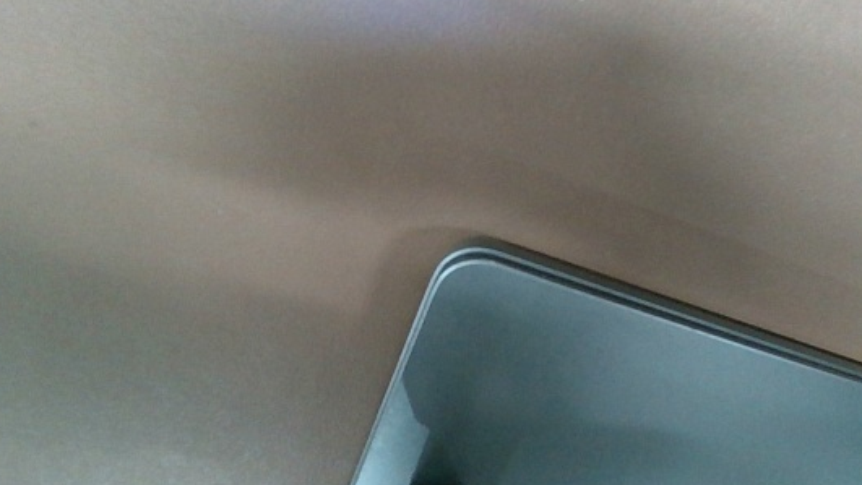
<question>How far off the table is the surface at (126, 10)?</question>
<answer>0.0 cm</answer>
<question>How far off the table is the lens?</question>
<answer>12.2 cm</answer>
